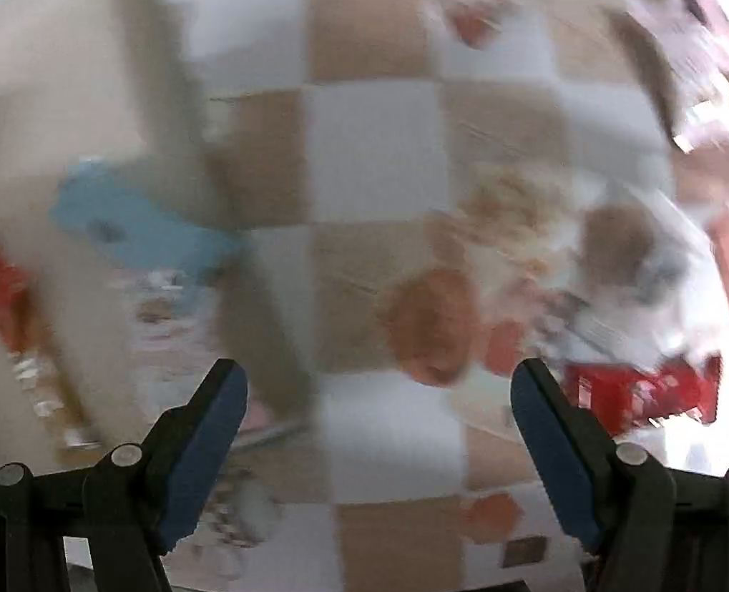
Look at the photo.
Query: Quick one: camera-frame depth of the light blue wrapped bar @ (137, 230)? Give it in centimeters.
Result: 19.3 centimeters
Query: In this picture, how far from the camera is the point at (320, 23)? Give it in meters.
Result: 0.197 meters
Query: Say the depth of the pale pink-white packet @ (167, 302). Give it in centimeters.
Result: 19.4 centimeters
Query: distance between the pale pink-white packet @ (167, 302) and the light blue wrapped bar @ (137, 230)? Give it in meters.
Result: 0.038 meters
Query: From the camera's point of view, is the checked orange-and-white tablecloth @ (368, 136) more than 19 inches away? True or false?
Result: false
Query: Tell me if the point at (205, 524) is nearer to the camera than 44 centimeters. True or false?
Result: true
